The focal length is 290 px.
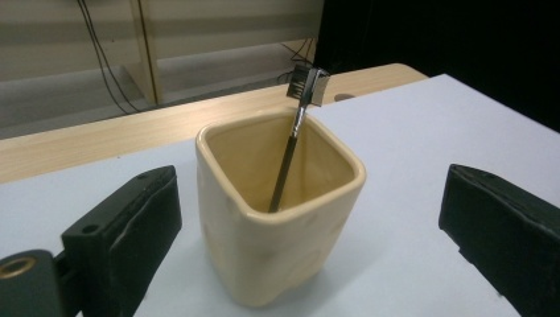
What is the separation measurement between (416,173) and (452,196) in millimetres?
272

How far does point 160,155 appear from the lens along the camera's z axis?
0.980ft

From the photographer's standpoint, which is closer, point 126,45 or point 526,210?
point 526,210

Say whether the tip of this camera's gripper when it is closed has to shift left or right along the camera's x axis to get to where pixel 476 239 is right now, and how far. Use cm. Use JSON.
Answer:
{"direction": "right", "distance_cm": 4.5}

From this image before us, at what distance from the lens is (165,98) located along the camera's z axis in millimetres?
1504

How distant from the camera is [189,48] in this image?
4.525ft

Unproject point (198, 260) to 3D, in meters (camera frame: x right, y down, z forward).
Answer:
(-0.063, 0.079, 0.222)

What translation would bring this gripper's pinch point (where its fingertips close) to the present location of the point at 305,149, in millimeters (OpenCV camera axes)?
(8, -14, 91)

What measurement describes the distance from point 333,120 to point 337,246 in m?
0.194

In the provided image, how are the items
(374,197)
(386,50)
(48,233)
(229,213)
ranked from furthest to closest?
1. (386,50)
2. (374,197)
3. (48,233)
4. (229,213)

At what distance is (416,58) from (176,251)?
4.055ft

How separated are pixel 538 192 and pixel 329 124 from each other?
10.40 inches

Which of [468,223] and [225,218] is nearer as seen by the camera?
[468,223]

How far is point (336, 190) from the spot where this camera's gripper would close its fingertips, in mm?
40

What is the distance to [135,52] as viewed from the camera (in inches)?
48.56

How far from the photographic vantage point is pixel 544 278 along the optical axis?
6.1 centimetres

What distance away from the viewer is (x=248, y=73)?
176.7 cm

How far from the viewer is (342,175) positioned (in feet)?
0.585

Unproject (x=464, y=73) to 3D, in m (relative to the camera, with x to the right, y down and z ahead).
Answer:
(0.651, -0.302, 1.008)

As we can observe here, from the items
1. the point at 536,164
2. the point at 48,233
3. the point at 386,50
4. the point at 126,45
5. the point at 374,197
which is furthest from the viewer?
the point at 386,50

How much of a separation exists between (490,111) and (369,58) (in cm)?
100.5

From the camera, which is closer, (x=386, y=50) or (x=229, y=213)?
(x=229, y=213)

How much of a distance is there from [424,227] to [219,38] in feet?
4.640

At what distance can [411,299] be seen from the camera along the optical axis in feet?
0.737

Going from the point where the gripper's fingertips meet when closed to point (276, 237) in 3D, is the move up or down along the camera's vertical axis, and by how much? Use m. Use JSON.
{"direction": "down", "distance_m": 0.030}

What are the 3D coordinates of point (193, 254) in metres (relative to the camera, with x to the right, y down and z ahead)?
(-0.069, 0.075, 0.225)

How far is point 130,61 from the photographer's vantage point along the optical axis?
4.074ft
